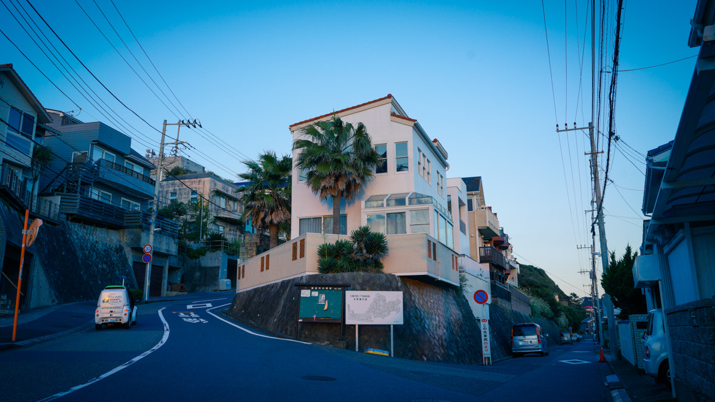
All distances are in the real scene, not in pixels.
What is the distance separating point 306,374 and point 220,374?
1808 millimetres

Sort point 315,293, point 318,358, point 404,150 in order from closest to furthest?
1. point 318,358
2. point 315,293
3. point 404,150

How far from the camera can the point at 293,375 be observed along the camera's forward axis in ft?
33.4

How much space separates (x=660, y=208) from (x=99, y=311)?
19169 millimetres

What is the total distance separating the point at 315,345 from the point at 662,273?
1154 centimetres

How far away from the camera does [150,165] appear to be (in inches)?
1857

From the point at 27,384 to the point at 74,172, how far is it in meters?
35.7

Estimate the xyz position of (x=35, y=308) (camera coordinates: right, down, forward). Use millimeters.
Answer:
(-17808, 5944, 27176)

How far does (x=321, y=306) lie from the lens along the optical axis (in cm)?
1879

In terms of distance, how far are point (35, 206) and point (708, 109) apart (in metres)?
37.0

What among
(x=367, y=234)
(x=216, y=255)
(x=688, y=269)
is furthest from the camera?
(x=216, y=255)

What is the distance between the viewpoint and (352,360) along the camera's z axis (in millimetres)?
13924

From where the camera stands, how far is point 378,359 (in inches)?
603

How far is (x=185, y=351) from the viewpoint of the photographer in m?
13.0

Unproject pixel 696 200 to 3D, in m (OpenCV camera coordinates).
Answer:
(6.56, -0.01, 9.72)

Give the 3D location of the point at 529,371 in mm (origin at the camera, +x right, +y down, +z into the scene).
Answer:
(5454, 5419, 15863)

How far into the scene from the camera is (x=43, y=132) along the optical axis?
35.3m

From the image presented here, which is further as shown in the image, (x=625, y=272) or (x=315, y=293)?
(x=625, y=272)

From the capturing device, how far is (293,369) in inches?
436

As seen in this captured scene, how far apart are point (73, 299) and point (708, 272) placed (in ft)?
110

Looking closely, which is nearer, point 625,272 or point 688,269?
point 688,269

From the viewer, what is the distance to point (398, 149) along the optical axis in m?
27.8

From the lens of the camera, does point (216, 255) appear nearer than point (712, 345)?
No
